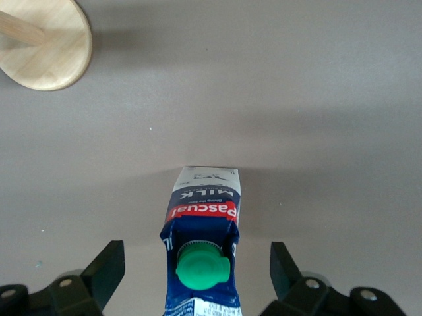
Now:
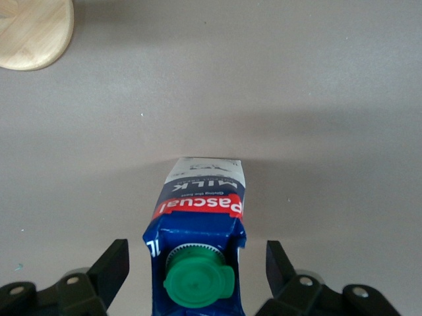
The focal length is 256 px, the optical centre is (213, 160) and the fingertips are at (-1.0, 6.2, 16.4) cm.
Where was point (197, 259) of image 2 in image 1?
[201, 252]
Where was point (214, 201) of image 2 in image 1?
[214, 207]
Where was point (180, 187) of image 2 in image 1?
[186, 195]
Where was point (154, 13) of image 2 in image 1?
[162, 41]
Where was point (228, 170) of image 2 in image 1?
[226, 179]
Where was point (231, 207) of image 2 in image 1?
[227, 212]
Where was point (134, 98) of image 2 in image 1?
[143, 114]
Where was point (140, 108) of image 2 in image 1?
[148, 123]
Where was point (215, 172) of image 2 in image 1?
[215, 181]
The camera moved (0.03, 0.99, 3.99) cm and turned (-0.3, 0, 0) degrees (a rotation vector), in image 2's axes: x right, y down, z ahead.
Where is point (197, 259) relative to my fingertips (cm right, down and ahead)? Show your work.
In image 1: (201, 252)
Lens distortion: small
Without the rotation = (201, 252) rotated by (0.3, 0, 0) degrees = (201, 250)
Parallax in y = 250 - 259 = -9 px, too small to triangulate
Estimated depth ≈ 12.5 cm
Right of the camera = (x - centre x) * depth / focal length = (197 - 213) * 12.5 / 256 = -0.8 cm
Down from the camera = (y - centre y) * depth / focal length = (259 - 160) * 12.5 / 256 = 4.8 cm
From the fingertips = (right, down, depth) - fingertips = (-0.8, 4.8, 12.5) - (-1.0, 6.2, 16.4) = (0.2, -1.4, -3.9) cm
Is that point where the fingertips would close? maybe
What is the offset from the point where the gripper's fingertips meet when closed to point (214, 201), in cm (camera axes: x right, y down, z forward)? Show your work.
In image 1: (214, 207)
Lens distortion: small
Without the rotation = (214, 207) rotated by (0.3, 0, 0) degrees = (214, 206)
Parallax in y = 206 - 201 = 5 px, too small to triangulate
Estimated depth ≈ 15.2 cm
Right of the camera = (x - centre x) * depth / focal length = (214 - 213) * 15.2 / 256 = 0.1 cm
Down from the camera = (y - centre y) * depth / focal length = (201 - 160) * 15.2 / 256 = 2.4 cm
From the fingertips = (right, down, depth) - fingertips = (0.1, 2.4, 15.2) - (-1.0, 6.2, 16.4) = (1.1, -3.8, -1.2) cm
Is that point where the fingertips would close? no
